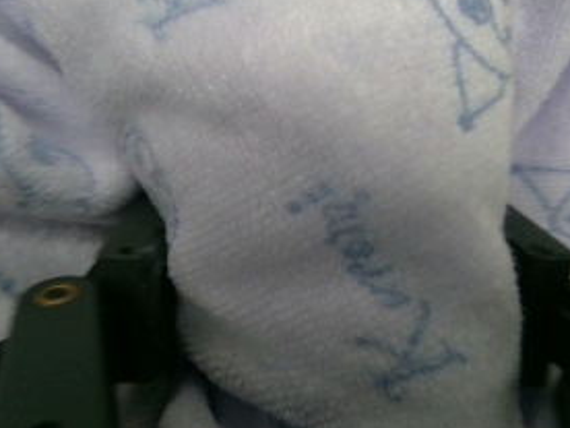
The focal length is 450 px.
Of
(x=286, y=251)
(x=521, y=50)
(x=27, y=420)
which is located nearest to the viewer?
(x=27, y=420)

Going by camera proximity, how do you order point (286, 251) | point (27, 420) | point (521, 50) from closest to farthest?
point (27, 420) → point (286, 251) → point (521, 50)

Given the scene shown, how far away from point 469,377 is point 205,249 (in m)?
0.048

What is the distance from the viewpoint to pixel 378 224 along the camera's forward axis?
0.069 m

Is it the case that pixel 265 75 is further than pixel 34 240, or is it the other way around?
pixel 34 240

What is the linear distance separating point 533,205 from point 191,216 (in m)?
0.073

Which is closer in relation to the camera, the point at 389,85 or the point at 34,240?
the point at 389,85

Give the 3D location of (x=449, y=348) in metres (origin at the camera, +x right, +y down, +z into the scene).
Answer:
(0.026, 0.022, 0.074)

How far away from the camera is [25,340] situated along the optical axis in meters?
0.063

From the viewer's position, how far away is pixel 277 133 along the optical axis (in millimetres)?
67

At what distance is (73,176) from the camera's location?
84 millimetres

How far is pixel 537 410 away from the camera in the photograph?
0.086 meters

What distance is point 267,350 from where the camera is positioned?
7.7cm

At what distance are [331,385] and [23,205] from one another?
0.066 m

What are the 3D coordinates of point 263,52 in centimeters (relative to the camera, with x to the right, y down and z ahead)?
(-0.3, -2.4, 6.6)

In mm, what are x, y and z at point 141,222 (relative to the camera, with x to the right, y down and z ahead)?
(-28, 2, 86)

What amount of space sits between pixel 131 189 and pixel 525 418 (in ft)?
0.287

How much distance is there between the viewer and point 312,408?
0.078 meters

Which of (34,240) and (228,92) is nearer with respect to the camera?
(228,92)

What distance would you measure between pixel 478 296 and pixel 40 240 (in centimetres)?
8.4

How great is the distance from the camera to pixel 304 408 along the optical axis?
7.9 cm

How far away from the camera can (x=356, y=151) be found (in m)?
0.066

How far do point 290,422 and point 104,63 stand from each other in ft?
0.239
